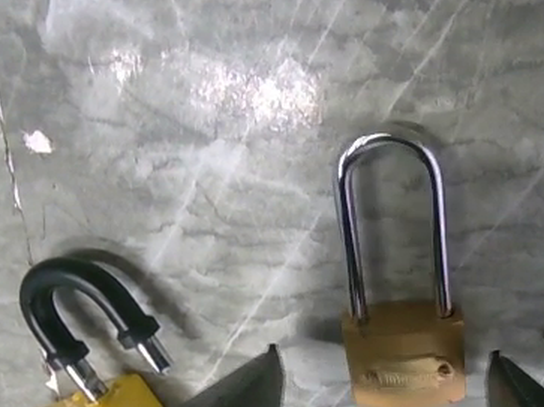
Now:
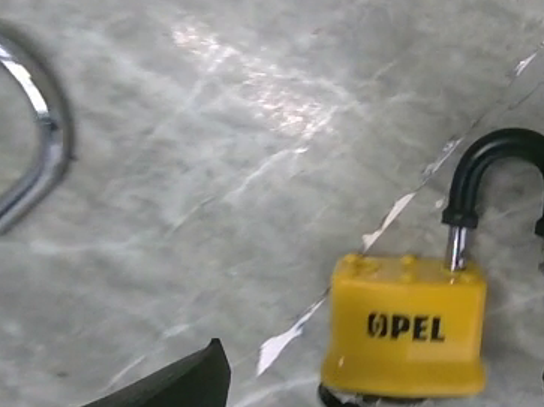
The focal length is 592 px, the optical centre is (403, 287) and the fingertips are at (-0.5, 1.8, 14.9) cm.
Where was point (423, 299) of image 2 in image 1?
out of view
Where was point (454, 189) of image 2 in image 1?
[43, 333]
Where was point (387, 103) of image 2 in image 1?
out of view
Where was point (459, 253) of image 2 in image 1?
[86, 383]
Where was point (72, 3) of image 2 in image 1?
out of view
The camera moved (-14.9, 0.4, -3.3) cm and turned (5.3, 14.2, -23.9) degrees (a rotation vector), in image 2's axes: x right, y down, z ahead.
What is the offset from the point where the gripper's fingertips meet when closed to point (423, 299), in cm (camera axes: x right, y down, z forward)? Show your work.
Same point in image 1: out of view, so can't triangulate
Depth by eye ~ 16.3 cm
Right of the camera = (x - centre x) * depth / focal length = (423 - 403) * 16.3 / 592 = 0.6 cm
Down from the camera = (y - centre y) * depth / focal length = (299 - 287) * 16.3 / 592 = 0.3 cm
Offset = (right, down, depth) - fingertips = (0.6, 0.3, 16.3) - (-0.5, 1.8, 14.9) = (1.1, -1.5, 1.4) cm
Would closing now pinch that exact spot? no
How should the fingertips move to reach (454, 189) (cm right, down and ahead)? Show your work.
Same point in image 1: (43, 333)
Lens distortion: small
With the camera's turn undone = (43, 333) rotated by (-5.3, -14.2, 23.9) degrees = (-191, 185)
Disparity in x = -191 - 454 = -645 px
Pixels from centre = -191 - 403 = -594 px
Depth = (focal length * move right - pixels from centre * move ahead) / disparity = (592 * (-14.9) - (-594) * (-3.3)) / (-645) = (-8820.8 - 1960.2) / (-645) = -10781 / (-645) = 16.7 cm
Right of the camera = (x - centre x) * depth / focal length = (454 - 403) * 16.7 / 592 = 1.4 cm
Down from the camera = (y - centre y) * depth / focal length = (189 - 287) * 16.7 / 592 = -2.8 cm
Offset = (right, down, depth) - fingertips = (1.4, -2.8, 16.7) - (-0.5, 1.8, 14.9) = (1.9, -4.6, 1.8) cm
Would closing now pinch that exact spot? no
